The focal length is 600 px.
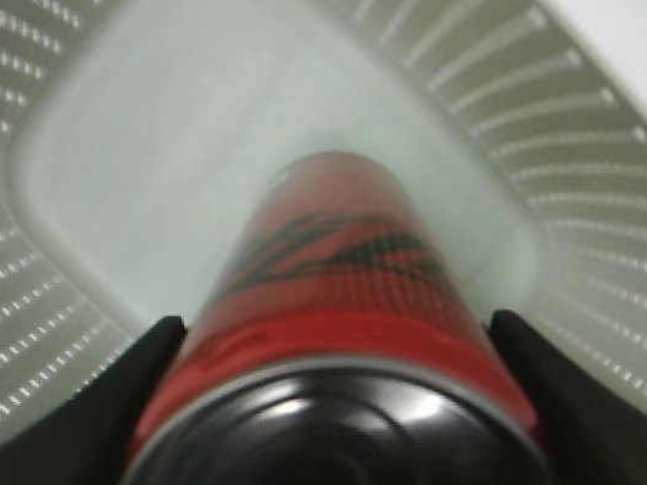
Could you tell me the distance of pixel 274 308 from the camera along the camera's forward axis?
0.278 ft

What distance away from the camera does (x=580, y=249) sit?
0.658ft

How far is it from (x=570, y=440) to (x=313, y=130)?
0.145 m

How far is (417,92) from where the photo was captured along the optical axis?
20.1 cm

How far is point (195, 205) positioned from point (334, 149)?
2.05 inches

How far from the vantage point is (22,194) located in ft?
0.686

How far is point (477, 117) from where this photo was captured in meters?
0.196

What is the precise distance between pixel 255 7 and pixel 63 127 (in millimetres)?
76

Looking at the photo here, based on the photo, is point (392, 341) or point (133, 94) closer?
point (392, 341)

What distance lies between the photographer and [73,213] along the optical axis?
211 millimetres

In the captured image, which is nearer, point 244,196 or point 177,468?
point 177,468

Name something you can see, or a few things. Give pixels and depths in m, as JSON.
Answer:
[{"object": "cola", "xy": [333, 286], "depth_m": 0.088}, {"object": "basket floor", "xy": [138, 177], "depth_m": 0.208}]

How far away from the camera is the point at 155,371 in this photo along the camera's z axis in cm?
9.6

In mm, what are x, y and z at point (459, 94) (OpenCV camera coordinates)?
(45, -48, 194)

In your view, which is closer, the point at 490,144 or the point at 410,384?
the point at 410,384

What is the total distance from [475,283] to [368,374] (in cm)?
15.0

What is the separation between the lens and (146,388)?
92 millimetres

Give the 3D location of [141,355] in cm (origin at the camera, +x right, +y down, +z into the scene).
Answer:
(-3.0, 1.9, 10.1)
